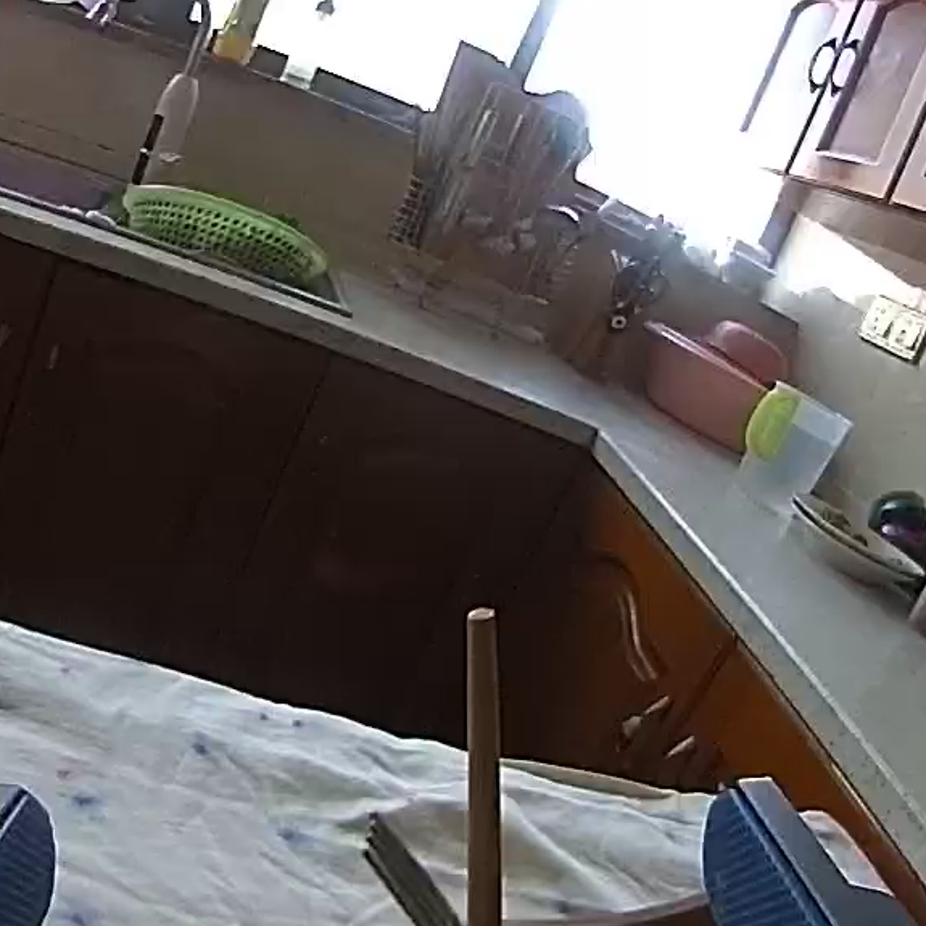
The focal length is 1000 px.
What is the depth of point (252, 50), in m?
1.52
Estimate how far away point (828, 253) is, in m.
1.76
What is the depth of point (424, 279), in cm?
154.0
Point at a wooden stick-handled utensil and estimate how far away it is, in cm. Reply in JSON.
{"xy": [483, 876], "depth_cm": 17.5}
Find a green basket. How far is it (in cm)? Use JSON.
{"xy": [197, 223], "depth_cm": 121.1}
